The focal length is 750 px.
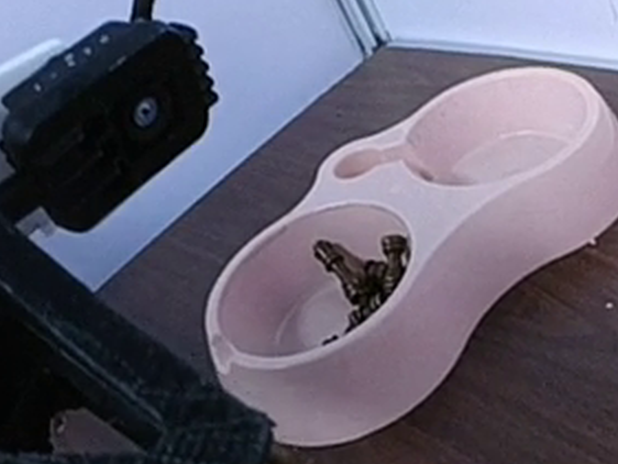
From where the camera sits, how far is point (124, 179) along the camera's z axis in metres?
0.181

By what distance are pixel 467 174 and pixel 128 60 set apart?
0.369 m

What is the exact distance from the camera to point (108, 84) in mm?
166

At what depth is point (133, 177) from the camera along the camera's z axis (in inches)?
7.18

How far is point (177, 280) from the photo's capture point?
585mm

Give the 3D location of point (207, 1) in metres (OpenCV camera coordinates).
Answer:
(-0.096, -0.227, 0.705)

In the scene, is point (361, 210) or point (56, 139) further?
point (361, 210)

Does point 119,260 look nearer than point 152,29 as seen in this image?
No

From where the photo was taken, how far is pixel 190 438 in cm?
10.2

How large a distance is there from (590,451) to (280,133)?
46.6 centimetres

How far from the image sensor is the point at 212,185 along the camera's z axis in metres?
0.726

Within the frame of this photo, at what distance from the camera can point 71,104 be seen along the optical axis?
0.527ft

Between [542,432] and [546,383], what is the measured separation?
2.9 centimetres

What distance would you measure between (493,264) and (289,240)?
134 mm

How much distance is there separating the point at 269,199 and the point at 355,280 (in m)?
0.195

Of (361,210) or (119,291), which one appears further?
(119,291)

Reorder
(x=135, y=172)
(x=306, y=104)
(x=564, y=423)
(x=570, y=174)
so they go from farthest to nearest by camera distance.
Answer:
(x=306, y=104), (x=570, y=174), (x=564, y=423), (x=135, y=172)

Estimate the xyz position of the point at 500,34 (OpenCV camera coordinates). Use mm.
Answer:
(177, -185, 665)

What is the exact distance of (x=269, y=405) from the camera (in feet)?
1.280

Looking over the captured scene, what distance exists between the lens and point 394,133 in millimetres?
501

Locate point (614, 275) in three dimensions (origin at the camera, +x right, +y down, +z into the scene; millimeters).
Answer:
(168, 21, 389)

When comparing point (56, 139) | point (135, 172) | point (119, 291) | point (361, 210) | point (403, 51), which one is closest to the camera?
point (56, 139)

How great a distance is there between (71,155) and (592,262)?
1.055ft
